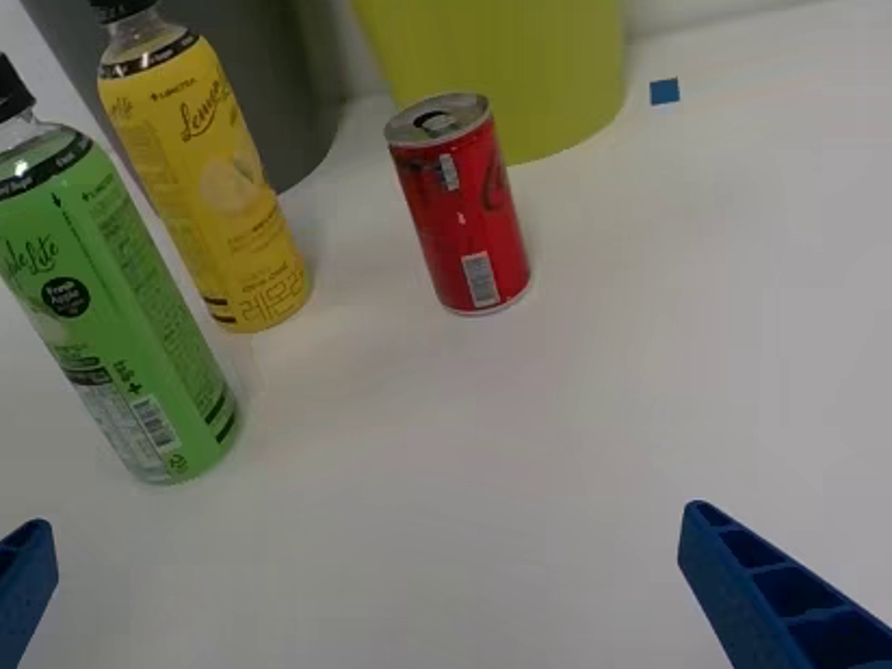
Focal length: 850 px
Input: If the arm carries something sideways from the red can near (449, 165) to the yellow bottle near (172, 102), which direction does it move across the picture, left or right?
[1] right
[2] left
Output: [2]
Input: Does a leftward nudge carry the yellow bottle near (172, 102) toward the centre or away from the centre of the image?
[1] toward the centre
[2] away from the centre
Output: [2]
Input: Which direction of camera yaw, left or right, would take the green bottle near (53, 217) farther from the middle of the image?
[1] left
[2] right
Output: [2]
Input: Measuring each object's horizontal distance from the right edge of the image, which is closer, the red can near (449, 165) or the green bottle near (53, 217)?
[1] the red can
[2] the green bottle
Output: [1]
